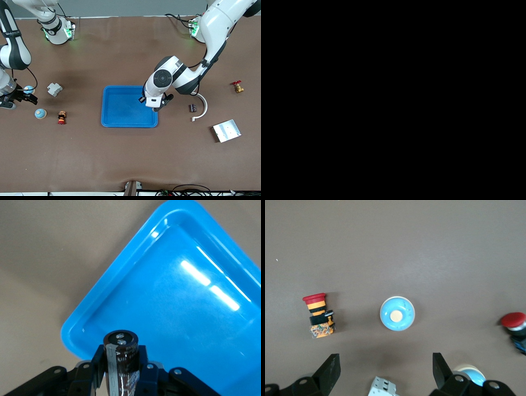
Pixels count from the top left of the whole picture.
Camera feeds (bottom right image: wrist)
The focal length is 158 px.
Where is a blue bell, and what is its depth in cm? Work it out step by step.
Location: (397, 314)
Edges: (380, 313), (414, 313)
Size in pixels = 414 - 380 = 34 px
Physical size ~ 6.1 cm
Depth = focal length * physical size / size in pixels = 158 * 6.1 / 34 = 28.3 cm
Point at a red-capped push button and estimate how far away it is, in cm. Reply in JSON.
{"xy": [319, 315], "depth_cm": 27.8}
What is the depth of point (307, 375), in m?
0.312
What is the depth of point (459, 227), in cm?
28.9
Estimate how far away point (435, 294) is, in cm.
29.6
